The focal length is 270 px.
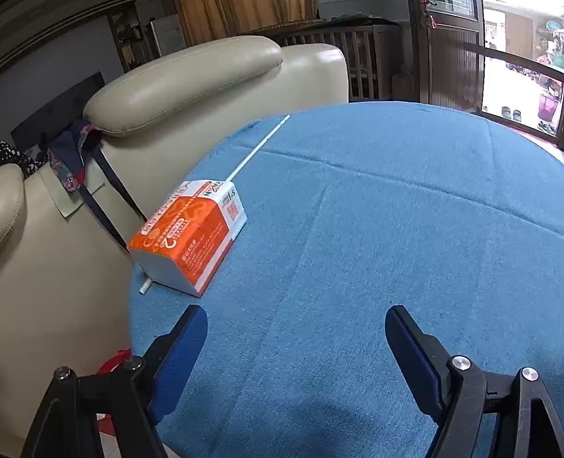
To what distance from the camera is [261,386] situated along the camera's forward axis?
0.201 meters

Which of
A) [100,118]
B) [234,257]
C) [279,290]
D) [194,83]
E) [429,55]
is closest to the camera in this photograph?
[279,290]

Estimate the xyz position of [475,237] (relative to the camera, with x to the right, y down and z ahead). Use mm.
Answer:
(236, 9, 265)

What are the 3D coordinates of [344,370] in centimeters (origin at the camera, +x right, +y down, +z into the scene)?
(5.2, 11.9, 19.8)

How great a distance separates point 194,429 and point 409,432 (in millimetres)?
179

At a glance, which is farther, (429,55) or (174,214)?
(429,55)

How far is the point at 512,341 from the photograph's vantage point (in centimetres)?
16.4

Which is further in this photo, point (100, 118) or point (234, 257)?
point (100, 118)

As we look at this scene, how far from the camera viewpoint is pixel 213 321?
0.261m

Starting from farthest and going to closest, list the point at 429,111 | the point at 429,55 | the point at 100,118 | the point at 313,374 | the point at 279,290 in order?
the point at 429,55 → the point at 429,111 → the point at 100,118 → the point at 279,290 → the point at 313,374

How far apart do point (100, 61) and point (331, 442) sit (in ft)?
15.348

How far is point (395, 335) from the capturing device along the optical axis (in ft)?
0.329

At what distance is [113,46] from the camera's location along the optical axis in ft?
9.215

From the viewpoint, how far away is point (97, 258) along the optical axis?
0.453 metres

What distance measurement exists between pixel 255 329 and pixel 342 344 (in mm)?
85

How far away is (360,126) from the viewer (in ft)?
1.786

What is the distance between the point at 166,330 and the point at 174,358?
0.703ft

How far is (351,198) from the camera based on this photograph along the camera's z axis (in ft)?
1.195

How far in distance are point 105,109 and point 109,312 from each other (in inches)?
17.14

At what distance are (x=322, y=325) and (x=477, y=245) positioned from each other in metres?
0.208

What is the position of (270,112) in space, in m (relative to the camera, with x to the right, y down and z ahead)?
(-0.035, -0.319, 0.685)

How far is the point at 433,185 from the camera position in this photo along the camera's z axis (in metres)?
0.351

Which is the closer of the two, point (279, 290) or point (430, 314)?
point (430, 314)
